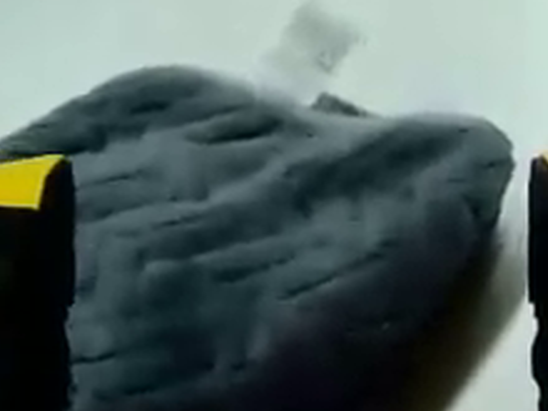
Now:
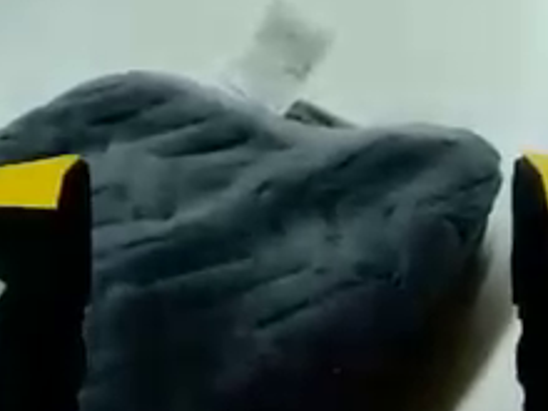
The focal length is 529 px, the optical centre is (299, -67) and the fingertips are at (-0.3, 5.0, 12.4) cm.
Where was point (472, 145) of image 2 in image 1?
[485, 131]
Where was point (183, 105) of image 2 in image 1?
[215, 96]
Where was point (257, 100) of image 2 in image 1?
[286, 92]
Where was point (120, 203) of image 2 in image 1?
[157, 185]
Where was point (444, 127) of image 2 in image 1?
[461, 115]
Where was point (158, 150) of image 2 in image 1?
[192, 137]
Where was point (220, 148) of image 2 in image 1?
[251, 135]
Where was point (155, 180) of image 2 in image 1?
[189, 165]
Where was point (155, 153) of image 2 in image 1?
[189, 139]
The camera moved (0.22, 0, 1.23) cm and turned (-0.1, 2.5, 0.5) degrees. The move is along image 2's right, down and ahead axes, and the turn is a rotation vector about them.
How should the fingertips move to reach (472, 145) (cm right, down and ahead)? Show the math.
In image 1: (485, 131)
Lens distortion: large, but it mostly cancels out here
Without the rotation = (485, 131) rotated by (0.1, -2.5, -0.5) degrees = (461, 126)
Shift in y = 126 - 145 = -19 px
Pixels from centre = 126 - (-67) = 193 px
Depth = (focal length * move down - pixels from centre * move ahead) / shift = (529 * 0 - 193 * 1.23) / (-19) = (0 - 237.39) / (-19) = -237.39 / (-19) = 12.5 cm
Right of the camera: about 4.5 cm
Down from the camera: about 5.5 cm
From the fingertips = (right, down, depth) - fingertips = (4.5, 5.5, 12.5) - (-0.3, 5.0, 12.4) = (4.8, 0.5, 0.1) cm
Would closing now pinch that exact spot? maybe
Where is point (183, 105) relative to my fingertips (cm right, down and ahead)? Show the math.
In image 1: (215, 96)
Lens distortion: too large to triangulate
Depth by eye: about 18.6 cm
Right of the camera: about -4.3 cm
Down from the camera: about 6.4 cm
From the fingertips = (right, down, depth) - fingertips = (-4.3, 6.4, 18.6) - (-0.3, 5.0, 12.4) = (-4.0, 1.4, 6.2) cm
Would closing now pinch that exact spot? no
